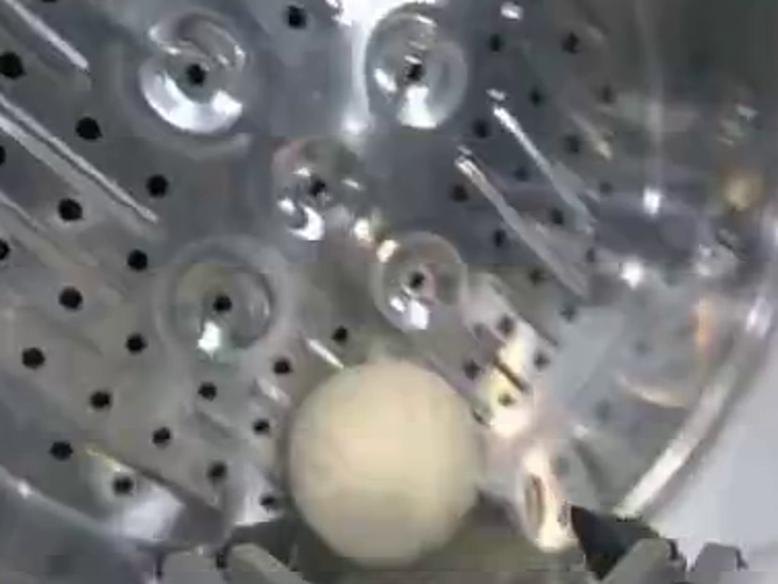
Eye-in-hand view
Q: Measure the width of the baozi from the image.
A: around 6.8 centimeters
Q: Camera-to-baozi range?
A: around 22.6 centimeters
